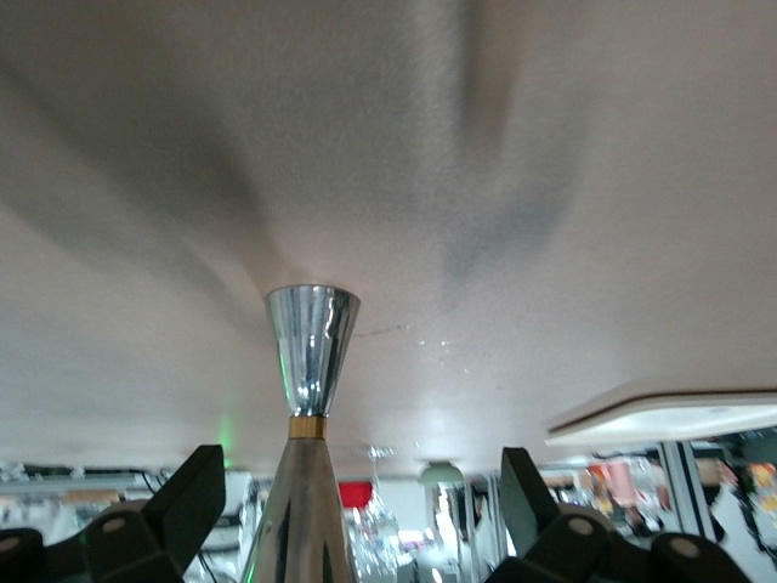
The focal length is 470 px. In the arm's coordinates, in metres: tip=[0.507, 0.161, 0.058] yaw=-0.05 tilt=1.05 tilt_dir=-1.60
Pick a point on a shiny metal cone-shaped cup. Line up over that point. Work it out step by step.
Shiny metal cone-shaped cup: pixel (300, 543)
Where the gripper would land: (358, 297)
Error right in the image ≈ -0.021 m
Error up in the image ≈ 0.003 m
Image right, in the arm's axes = (cos(yaw), sin(yaw)) = (cos(-0.05), sin(-0.05)) = (0.999, -0.050)
Image up, in the arm's axes = (-sin(yaw), cos(yaw)) = (0.050, 0.999)
Move = error right × image right + error up × image up = -0.021 × (0.999, -0.050) + 0.003 × (0.050, 0.999) = (-0.021, 0.004) m
Target = tip + move = (0.507, 0.161) + (-0.021, 0.004) = (0.486, 0.165) m
Length of the move = √((-0.021)² + 0.004²) = 0.021 m
Lined up already (within 0.02 m)? 0.021 ≥ 0.02, so no
